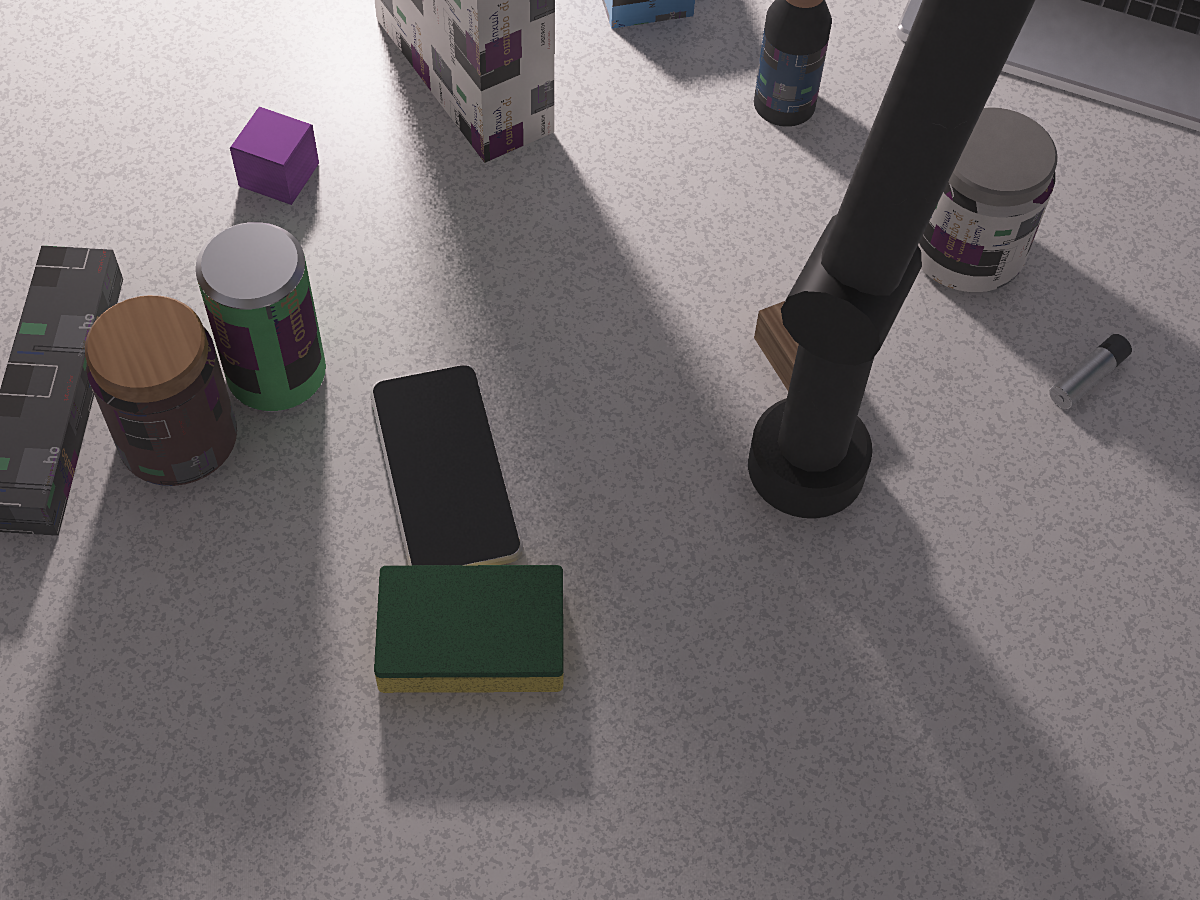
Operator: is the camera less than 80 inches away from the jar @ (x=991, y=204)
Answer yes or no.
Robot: yes
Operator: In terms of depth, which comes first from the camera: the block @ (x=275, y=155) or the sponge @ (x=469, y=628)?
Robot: the sponge
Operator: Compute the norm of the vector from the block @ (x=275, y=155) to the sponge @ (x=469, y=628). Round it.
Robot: around 15 inches
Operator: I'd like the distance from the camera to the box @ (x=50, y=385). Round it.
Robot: around 43 inches
